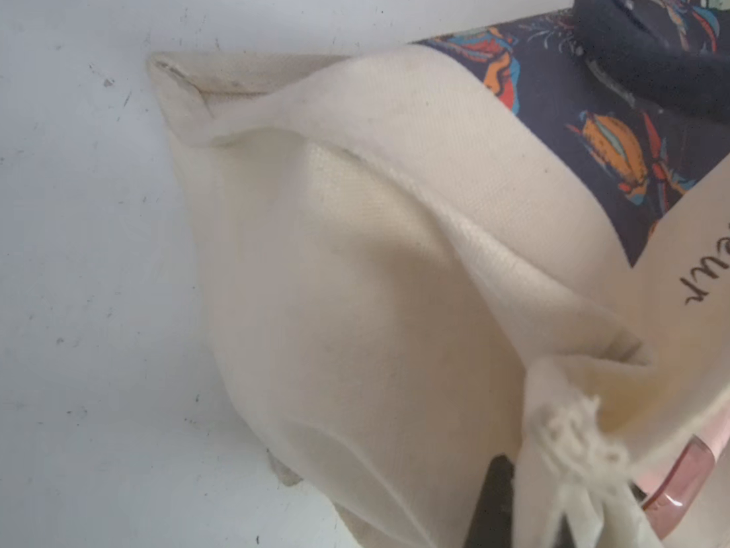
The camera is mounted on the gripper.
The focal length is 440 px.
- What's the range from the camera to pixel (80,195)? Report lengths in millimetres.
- 202 millimetres.
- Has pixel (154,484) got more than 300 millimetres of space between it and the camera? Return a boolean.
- False
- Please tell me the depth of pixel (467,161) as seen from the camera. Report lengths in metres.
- 0.116 metres.
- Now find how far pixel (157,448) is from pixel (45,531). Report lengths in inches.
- 1.4 inches.
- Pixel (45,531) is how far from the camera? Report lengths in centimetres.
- 17.3 centimetres.
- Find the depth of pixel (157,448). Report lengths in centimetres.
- 18.8 centimetres.
